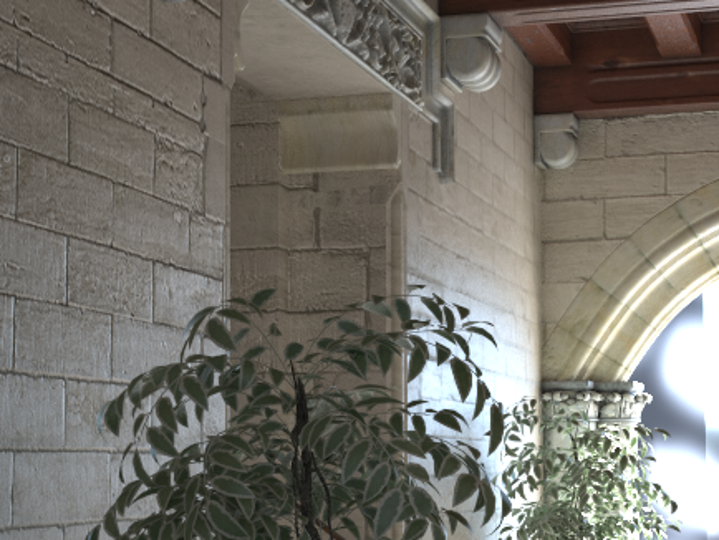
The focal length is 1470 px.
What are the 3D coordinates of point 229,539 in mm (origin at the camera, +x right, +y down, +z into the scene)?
(-191, 397, 2177)

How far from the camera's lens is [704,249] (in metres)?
6.60

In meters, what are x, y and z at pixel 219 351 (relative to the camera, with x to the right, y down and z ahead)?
(-0.32, 0.19, 3.47)

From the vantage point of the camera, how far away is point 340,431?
2.20 m

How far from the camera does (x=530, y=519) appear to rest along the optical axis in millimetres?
5755

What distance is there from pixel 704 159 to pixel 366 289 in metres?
2.36

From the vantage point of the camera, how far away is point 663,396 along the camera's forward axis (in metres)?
8.30

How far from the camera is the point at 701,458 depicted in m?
8.17

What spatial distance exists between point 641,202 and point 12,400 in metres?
4.39

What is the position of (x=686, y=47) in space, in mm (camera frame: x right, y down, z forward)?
(1415, -966, 6343)

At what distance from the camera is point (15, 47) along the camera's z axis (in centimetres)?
276

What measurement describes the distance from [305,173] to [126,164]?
5.94 ft

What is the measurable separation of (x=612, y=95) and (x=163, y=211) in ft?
12.2

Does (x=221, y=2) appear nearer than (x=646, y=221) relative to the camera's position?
Yes

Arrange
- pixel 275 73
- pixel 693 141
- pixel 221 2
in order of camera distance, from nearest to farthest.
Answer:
pixel 221 2
pixel 275 73
pixel 693 141

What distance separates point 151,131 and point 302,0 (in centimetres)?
93

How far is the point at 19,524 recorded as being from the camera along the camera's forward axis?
2.66 meters

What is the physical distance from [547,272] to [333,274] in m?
2.08

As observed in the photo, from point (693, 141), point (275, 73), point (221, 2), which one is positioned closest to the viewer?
point (221, 2)

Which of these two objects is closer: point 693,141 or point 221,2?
point 221,2

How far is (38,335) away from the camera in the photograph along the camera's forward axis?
2.77m

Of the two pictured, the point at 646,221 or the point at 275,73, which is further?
the point at 646,221

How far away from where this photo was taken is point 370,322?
4794 millimetres
